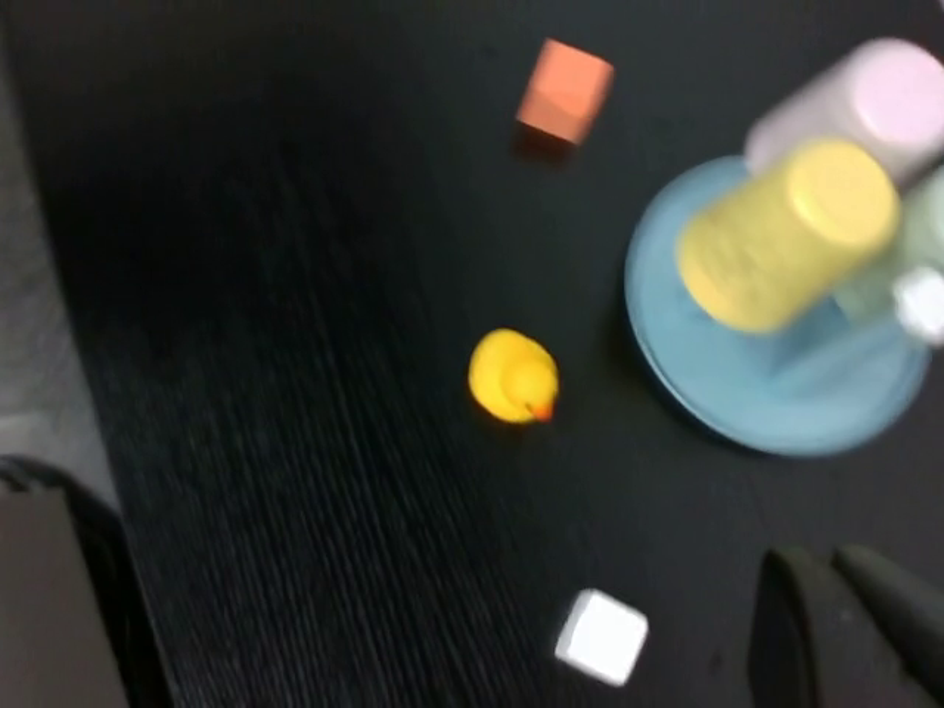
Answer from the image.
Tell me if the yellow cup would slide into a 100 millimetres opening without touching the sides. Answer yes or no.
yes
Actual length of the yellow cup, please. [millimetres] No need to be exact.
112
